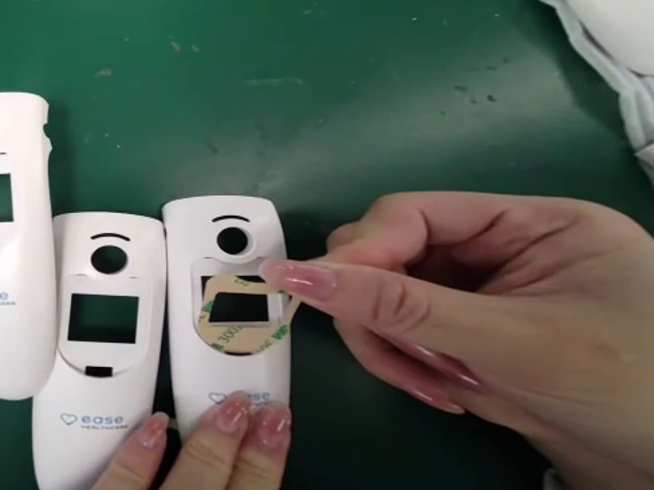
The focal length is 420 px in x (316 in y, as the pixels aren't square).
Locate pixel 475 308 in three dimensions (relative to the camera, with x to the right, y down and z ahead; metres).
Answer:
(0.029, 0.018, 0.133)

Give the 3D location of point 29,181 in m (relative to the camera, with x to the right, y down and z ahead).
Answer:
(-0.079, -0.023, 0.105)

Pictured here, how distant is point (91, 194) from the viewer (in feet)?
0.452

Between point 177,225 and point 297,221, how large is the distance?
49 mm

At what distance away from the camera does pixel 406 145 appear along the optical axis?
0.207 m

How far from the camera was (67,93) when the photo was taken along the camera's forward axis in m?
0.131

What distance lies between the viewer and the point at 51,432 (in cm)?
12.5

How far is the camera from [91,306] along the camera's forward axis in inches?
5.41

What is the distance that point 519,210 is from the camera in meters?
0.155

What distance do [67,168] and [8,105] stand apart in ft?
0.128

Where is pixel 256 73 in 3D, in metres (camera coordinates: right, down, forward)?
(-0.020, -0.089, 0.171)

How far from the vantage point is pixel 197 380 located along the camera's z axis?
157 millimetres

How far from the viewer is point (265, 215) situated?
16.7 cm

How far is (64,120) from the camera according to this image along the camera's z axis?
13.1 centimetres
